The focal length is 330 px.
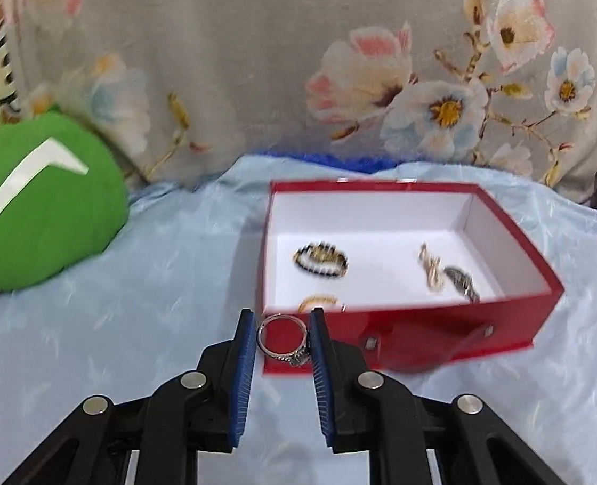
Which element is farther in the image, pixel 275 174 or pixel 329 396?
pixel 275 174

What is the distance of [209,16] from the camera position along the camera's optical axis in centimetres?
38.4

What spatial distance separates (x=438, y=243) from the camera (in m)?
0.480

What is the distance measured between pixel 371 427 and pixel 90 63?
58.4 centimetres

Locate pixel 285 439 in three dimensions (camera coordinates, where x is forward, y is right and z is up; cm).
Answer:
(24.8, -0.9, -17.1)

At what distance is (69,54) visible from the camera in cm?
37.8

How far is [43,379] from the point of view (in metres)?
0.260

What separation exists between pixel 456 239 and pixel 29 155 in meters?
0.702

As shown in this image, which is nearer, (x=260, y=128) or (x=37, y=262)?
(x=37, y=262)

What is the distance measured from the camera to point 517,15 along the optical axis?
370mm

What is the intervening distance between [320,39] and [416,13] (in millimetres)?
161

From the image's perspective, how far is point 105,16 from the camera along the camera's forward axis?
1.137 feet

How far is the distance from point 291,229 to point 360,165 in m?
0.200

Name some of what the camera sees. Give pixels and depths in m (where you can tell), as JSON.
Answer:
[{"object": "red box", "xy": [440, 329], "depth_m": 0.277}, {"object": "gold hoop", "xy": [319, 302]}, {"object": "floral blanket", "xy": [333, 20], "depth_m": 0.403}, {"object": "light blue sheet", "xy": [95, 340], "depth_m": 0.318}, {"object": "dark beaded bracelet", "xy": [320, 258]}, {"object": "silver ring", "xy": [283, 340]}]

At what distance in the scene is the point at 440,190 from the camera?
46.3cm

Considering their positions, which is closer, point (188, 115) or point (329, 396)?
point (329, 396)

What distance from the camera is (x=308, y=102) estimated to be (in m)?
0.509

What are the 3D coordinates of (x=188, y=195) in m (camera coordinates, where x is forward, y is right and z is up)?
(0.545, -0.191, 0.082)
